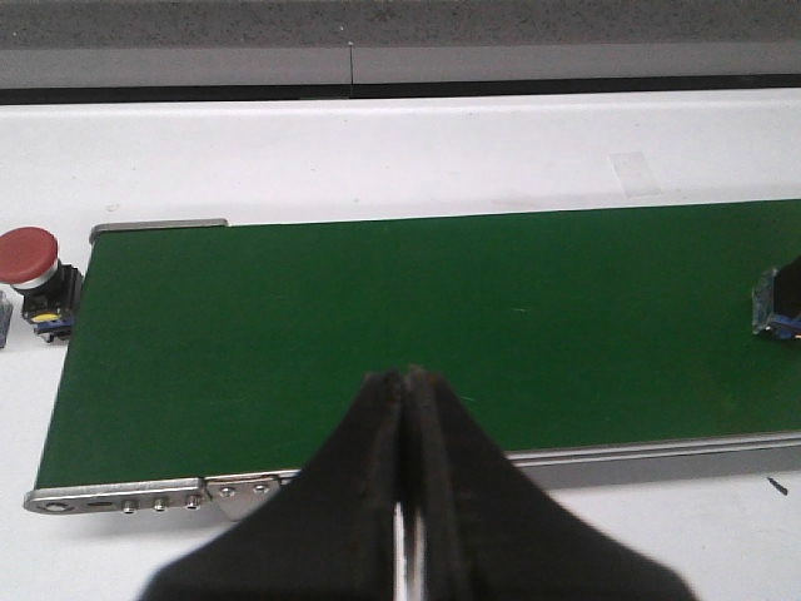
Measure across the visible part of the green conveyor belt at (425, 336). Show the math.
Real size: about 36.5 cm
Edge pixels: (67, 361), (750, 315)
Apparent size = sqrt((750 - 67)^2 + (361 - 315)^2) = 685 px
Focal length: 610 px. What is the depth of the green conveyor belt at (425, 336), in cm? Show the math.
Depth = focal length * real size / apparent size = 610 * 36.5 / 685 = 32.5 cm
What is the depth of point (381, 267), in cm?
35.5
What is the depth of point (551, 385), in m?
0.316
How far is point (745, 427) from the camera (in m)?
0.306
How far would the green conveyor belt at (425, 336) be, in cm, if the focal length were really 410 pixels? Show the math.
Depth = focal length * real size / apparent size = 410 * 36.5 / 685 = 21.8 cm
